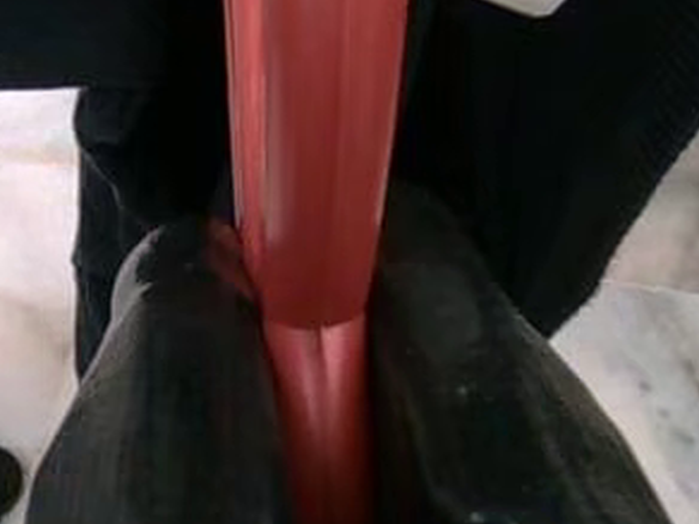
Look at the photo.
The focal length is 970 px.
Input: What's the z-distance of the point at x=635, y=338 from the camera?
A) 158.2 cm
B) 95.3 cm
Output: B
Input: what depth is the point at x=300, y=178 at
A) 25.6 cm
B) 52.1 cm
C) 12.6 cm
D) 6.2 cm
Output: D
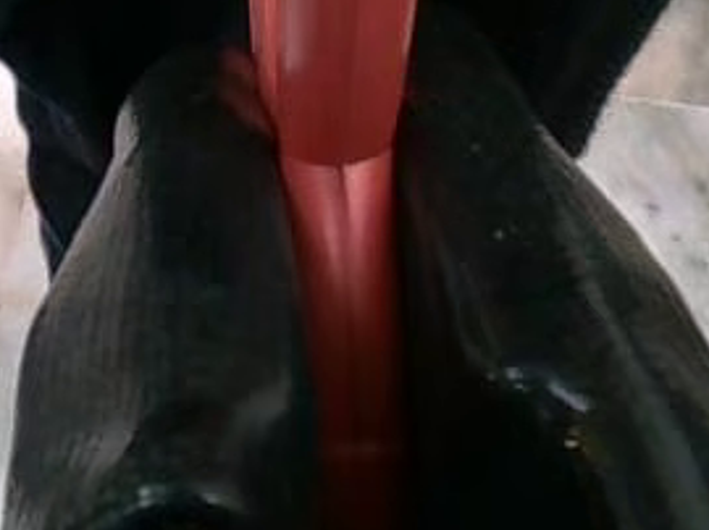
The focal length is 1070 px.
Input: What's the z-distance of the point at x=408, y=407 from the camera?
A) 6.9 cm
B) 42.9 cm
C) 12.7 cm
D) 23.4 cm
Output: A
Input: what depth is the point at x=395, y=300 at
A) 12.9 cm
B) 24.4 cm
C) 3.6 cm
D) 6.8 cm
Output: D
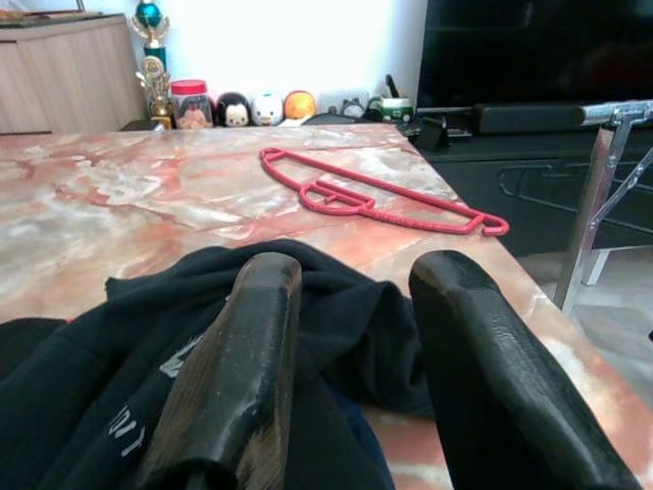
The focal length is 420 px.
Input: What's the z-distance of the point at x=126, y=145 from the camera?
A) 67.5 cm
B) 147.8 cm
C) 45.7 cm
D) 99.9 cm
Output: A
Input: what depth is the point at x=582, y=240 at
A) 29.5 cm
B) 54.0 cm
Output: B
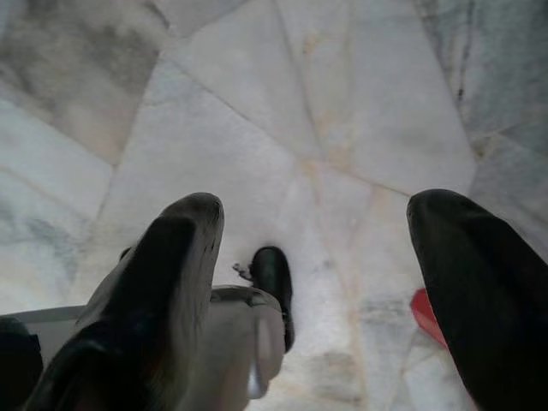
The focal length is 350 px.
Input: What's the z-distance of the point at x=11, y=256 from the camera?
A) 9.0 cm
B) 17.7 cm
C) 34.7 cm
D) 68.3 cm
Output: D
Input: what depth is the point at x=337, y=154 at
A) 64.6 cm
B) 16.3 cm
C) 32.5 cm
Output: A
